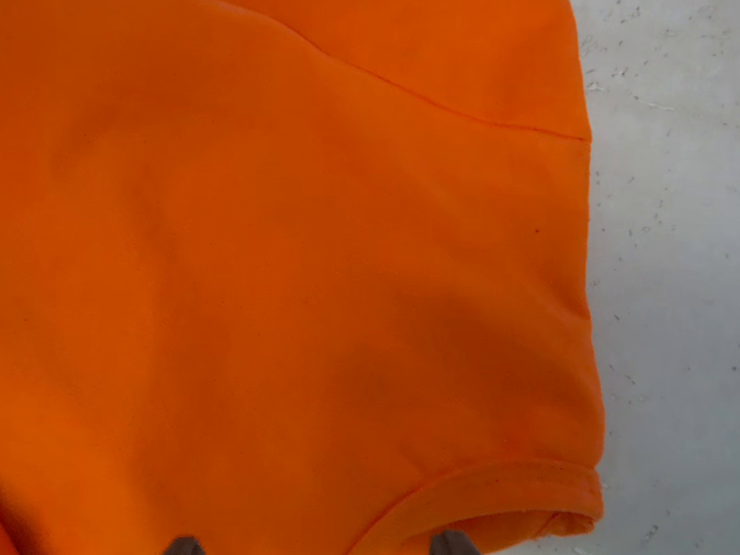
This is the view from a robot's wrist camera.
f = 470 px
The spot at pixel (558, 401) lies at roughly 171 millimetres from the camera.
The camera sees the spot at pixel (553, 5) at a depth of 205 millimetres.
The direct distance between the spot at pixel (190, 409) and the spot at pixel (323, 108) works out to 108 millimetres.
